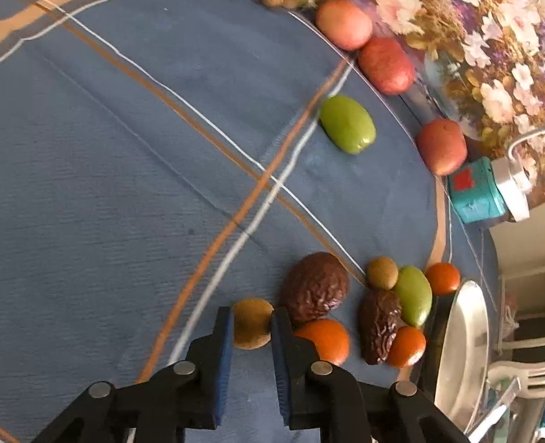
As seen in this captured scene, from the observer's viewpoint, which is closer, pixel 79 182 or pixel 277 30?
pixel 79 182

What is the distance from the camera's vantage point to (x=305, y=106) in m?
0.209

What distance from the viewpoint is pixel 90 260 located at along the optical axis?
0.101 meters

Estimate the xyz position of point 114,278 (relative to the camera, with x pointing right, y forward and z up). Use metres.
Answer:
(-0.069, 0.106, -0.024)

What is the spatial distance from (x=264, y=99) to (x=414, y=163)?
0.209 m

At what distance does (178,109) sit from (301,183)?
0.091m

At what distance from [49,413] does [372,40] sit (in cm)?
43.3

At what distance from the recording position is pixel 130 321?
0.105 m

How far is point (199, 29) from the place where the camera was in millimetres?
172

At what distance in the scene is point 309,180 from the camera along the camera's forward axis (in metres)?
0.188

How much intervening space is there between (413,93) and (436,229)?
0.209 metres

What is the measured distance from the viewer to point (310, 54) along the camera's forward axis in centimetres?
24.1

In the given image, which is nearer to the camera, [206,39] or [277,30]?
[206,39]

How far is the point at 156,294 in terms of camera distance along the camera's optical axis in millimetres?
115

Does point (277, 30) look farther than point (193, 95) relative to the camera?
Yes

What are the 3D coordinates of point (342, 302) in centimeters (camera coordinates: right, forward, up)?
(4.9, 17.9, -5.4)

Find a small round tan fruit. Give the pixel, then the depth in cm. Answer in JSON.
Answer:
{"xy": [251, 329], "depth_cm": 12.1}

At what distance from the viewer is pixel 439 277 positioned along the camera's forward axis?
24.0 cm
